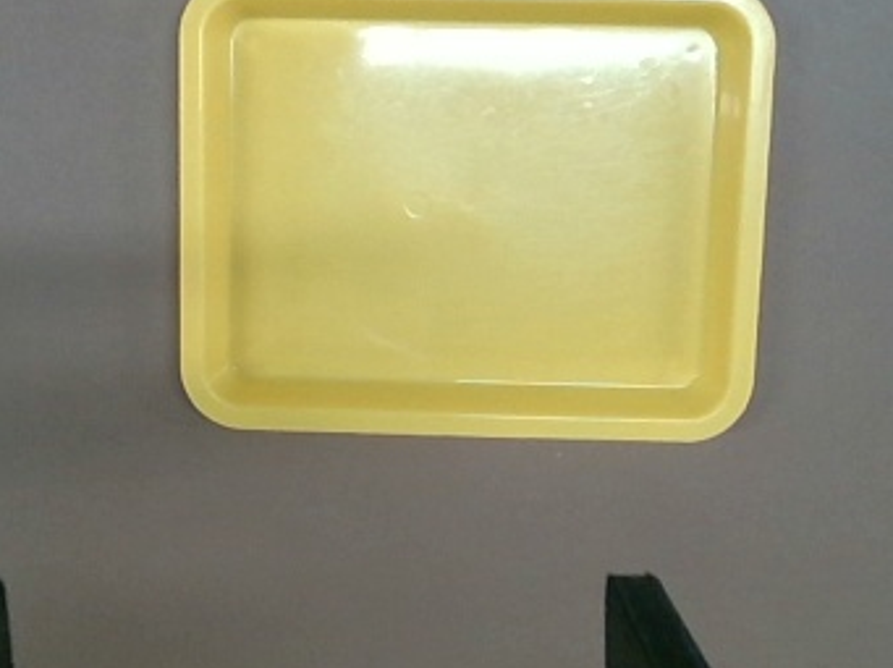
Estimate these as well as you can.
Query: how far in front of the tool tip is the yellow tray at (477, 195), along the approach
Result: approximately 44.2 cm
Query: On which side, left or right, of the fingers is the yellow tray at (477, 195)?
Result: right
